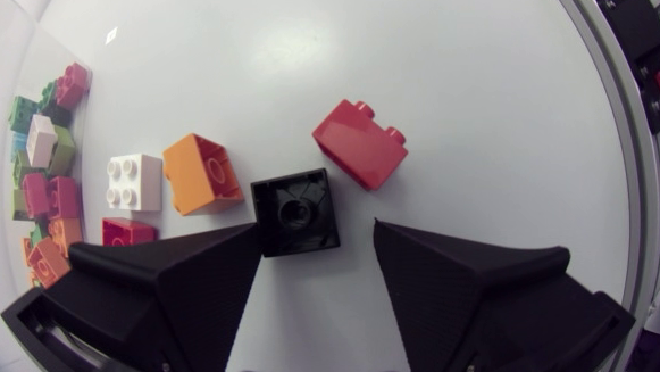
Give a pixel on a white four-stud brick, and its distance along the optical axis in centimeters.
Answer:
[134,183], 11.2 centimeters

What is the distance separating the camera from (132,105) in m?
0.136

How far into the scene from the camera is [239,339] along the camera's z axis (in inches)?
4.81

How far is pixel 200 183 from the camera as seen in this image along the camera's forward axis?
0.312ft

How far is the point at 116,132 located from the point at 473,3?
0.267 m

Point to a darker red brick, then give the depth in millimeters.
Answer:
(128, 230), 114 millimeters

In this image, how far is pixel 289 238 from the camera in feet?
0.330

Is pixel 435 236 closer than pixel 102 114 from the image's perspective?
Yes

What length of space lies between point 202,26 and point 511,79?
20.3 cm

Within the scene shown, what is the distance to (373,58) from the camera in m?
0.124

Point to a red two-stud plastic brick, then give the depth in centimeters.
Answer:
[361,145], 9.1 centimeters

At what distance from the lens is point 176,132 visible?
13.1cm

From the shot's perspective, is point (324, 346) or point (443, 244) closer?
point (443, 244)

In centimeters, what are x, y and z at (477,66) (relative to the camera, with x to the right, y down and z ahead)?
(8.7, -6.6, 11.9)

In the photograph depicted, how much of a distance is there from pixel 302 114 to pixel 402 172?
0.188 ft

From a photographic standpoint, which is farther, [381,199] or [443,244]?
[381,199]

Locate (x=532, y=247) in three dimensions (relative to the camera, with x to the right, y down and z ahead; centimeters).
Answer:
(11.6, 3.9, 11.2)

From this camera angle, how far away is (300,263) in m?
0.122

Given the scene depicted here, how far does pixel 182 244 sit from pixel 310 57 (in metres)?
0.113

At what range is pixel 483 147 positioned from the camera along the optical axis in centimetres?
11.8

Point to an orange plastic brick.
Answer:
(200, 173)

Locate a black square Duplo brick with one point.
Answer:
(295, 201)
